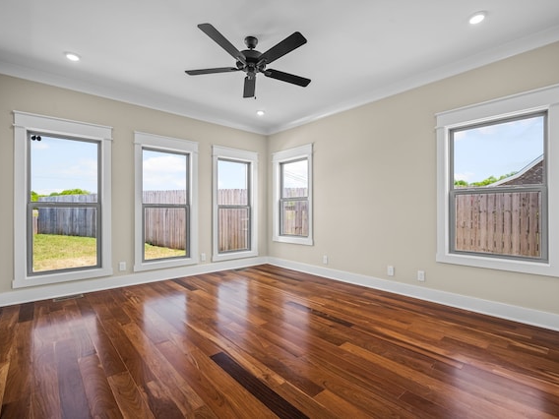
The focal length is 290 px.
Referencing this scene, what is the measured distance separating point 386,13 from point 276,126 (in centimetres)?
353

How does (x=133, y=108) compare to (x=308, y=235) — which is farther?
(x=308, y=235)

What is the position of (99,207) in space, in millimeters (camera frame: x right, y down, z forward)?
(-2538, -35, 4199)

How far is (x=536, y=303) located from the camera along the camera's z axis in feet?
9.24

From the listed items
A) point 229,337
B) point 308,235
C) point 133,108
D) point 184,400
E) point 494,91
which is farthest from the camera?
point 308,235

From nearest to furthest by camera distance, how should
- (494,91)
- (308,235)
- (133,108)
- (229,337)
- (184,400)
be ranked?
(184,400) < (229,337) < (494,91) < (133,108) < (308,235)

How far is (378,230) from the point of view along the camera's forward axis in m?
4.14

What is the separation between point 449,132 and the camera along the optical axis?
11.5ft

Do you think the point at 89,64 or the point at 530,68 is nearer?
the point at 530,68

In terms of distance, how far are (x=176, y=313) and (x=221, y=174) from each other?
3010 mm

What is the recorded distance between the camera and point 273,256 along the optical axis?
19.9ft

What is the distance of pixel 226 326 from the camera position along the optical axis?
2.87 metres

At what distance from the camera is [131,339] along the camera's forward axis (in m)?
2.58

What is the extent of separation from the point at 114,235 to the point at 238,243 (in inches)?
88.2

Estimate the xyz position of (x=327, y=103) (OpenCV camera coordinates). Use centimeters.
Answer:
(77, -171, 471)

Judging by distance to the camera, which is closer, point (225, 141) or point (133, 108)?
point (133, 108)

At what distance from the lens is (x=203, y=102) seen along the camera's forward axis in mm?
4750

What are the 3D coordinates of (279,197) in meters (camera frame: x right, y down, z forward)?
(0.01, -0.25, 5.99)

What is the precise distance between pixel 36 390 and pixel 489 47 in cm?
484

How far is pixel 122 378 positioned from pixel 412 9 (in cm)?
365

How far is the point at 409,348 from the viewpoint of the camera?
236 cm

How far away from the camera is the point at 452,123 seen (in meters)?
3.40

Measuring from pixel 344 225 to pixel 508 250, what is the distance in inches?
82.7
